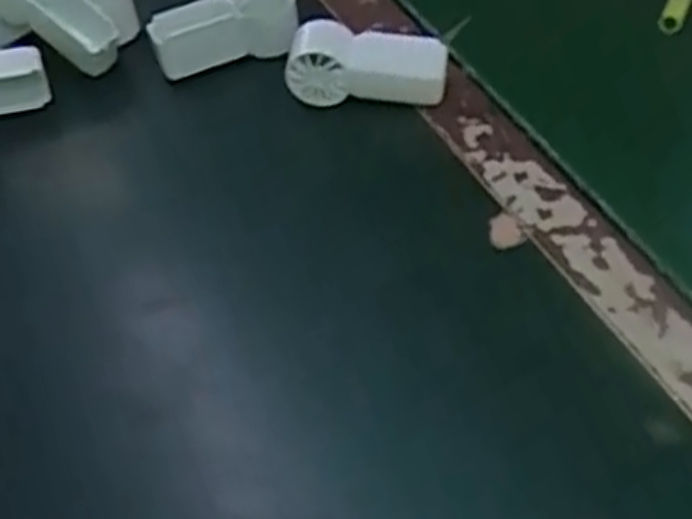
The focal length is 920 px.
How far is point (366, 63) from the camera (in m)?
0.553
